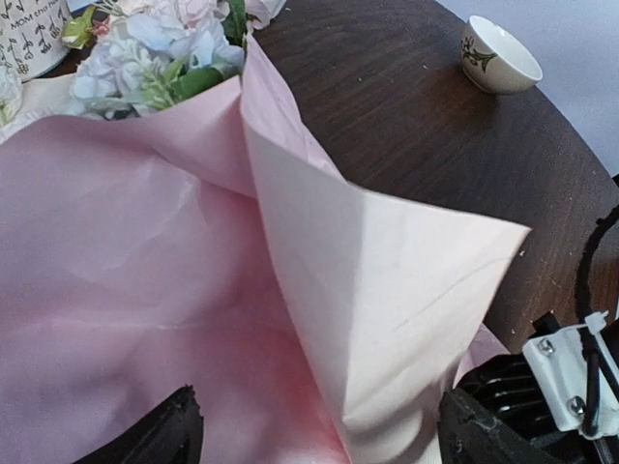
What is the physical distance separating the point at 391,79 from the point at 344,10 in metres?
0.139

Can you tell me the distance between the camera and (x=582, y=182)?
355mm

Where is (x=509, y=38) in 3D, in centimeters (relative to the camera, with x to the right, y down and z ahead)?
(26.3, -27.9, 33.2)

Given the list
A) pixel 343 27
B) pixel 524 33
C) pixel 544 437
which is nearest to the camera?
pixel 544 437

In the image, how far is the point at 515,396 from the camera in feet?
0.256

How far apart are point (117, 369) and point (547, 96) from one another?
659mm

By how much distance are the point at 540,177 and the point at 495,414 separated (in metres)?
0.343

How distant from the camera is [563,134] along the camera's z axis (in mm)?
390

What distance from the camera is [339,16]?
0.328m

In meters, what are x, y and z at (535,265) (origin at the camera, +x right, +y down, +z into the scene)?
(0.206, 0.022, 0.260)

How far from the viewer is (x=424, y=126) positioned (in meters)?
0.282

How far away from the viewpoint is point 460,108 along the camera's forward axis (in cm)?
31.5

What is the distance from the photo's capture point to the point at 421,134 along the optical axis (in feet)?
0.907

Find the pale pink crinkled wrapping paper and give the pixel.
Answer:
[387, 290]

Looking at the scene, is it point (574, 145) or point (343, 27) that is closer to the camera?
point (343, 27)

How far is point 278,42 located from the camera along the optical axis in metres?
0.278

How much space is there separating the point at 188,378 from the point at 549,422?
0.141 metres

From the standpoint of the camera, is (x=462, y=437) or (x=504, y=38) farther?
(x=504, y=38)
